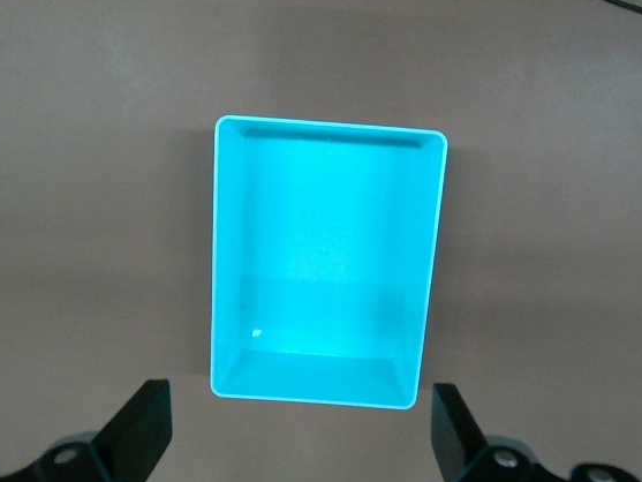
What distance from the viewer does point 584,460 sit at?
64.1 centimetres

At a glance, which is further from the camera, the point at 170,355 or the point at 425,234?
the point at 170,355

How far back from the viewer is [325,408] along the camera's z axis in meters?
0.64

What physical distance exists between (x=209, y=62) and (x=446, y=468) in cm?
53.0

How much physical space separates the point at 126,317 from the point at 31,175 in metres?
0.22

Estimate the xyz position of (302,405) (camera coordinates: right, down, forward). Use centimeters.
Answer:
(-2.6, 23.3, 63.9)

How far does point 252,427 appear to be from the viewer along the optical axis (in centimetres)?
65.0

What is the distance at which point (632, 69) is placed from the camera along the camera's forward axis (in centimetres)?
52.3

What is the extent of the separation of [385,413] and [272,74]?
0.48 m

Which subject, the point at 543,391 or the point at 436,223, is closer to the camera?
the point at 436,223

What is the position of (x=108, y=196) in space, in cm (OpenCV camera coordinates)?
(-27.5, -5.8, 58.3)

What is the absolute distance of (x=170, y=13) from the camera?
53.1 cm

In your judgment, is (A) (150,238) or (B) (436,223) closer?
(B) (436,223)

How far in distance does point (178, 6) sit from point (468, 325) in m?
0.55

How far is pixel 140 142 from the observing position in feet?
1.86

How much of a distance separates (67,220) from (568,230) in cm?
65.7

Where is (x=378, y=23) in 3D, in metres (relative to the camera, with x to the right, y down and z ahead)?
(0.069, -0.260, 0.524)

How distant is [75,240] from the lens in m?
0.60

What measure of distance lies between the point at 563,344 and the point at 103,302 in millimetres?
632

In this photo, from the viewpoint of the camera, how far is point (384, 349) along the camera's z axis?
0.61m

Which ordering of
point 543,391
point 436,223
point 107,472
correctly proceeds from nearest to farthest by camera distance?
point 107,472 < point 436,223 < point 543,391

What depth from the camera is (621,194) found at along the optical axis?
55.6cm

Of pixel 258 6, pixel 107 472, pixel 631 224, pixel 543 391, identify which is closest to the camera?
pixel 107 472
